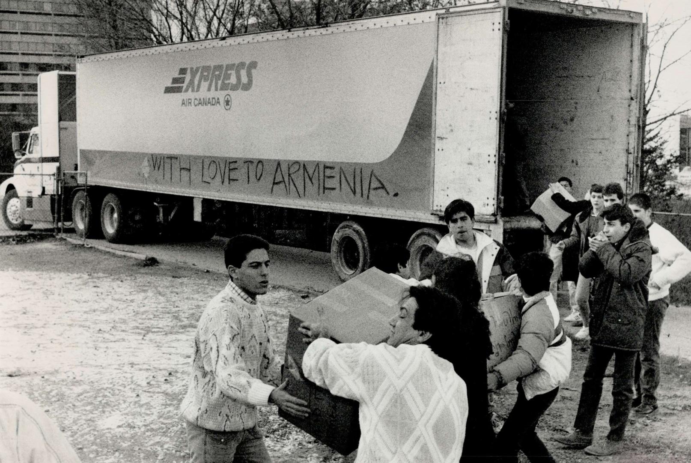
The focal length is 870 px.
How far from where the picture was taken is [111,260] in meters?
15.6

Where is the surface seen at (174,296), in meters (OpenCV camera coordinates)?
(-2.34, 0.89, 11.94)

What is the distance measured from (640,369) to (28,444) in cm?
601

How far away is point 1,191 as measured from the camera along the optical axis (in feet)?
71.4

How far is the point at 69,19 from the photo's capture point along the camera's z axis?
150ft

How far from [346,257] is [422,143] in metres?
2.58

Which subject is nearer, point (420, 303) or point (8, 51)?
point (420, 303)

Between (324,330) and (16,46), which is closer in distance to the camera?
(324,330)

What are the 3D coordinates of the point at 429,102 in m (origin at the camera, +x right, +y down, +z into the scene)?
(1.01, -1.55, 10.52)

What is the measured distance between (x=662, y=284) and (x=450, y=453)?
4.22m

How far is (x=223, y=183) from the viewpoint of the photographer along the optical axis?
14.6 metres

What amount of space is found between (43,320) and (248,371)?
7130 millimetres

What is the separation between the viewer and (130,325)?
10031 mm

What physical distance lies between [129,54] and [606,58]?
9933mm

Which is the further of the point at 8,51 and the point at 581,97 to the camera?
the point at 8,51

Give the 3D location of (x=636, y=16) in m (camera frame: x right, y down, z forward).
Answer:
(3.60, -2.65, 10.77)

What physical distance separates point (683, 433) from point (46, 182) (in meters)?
16.7

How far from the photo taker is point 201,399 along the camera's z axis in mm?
3854

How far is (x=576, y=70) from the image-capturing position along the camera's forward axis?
11211mm

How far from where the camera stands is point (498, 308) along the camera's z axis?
15.5 ft

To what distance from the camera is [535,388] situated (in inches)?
188

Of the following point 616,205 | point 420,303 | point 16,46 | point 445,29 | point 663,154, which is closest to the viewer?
point 420,303

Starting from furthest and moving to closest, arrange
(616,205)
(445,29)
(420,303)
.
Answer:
(445,29), (616,205), (420,303)
